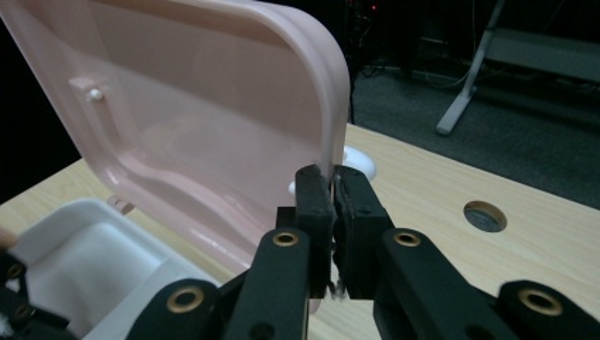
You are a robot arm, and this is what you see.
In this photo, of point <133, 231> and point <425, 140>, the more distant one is point <425, 140>.
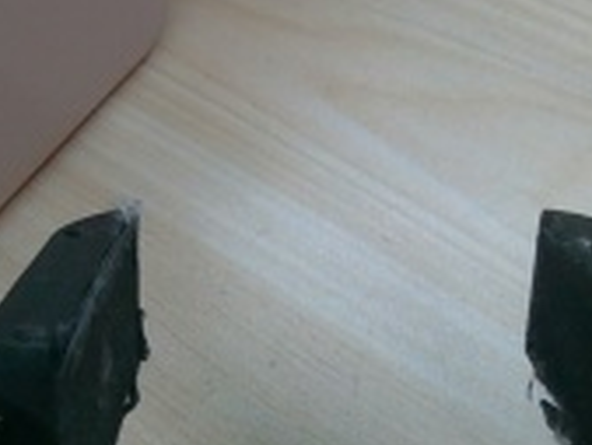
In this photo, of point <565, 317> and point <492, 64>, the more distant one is point <492, 64>.
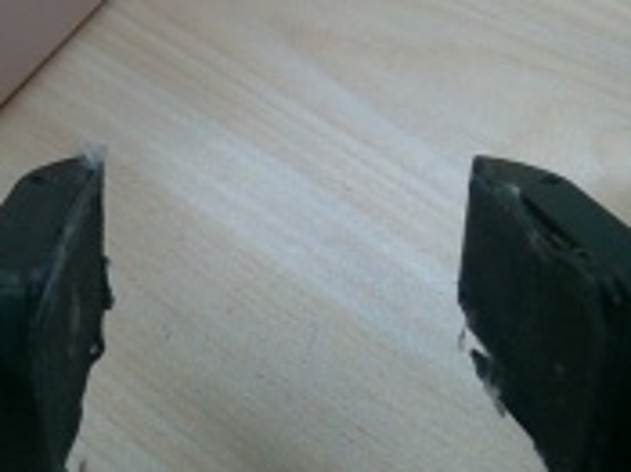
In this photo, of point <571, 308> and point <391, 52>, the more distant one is point <391, 52>.
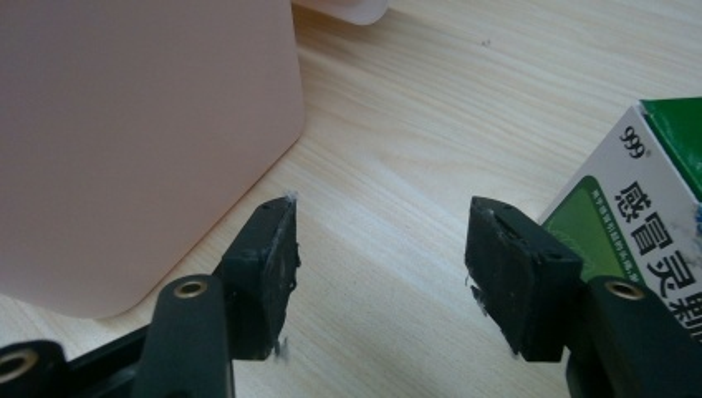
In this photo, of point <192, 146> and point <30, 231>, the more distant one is point <192, 146>.
